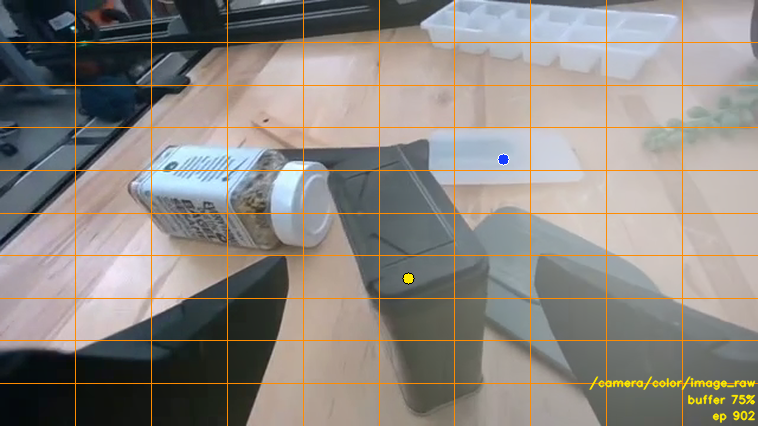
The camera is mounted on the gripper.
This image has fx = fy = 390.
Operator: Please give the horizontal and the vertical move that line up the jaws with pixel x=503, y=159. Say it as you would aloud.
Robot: six centimetres to the right; one centimetre up
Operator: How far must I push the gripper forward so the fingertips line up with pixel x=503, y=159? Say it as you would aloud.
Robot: thirteen centimetres
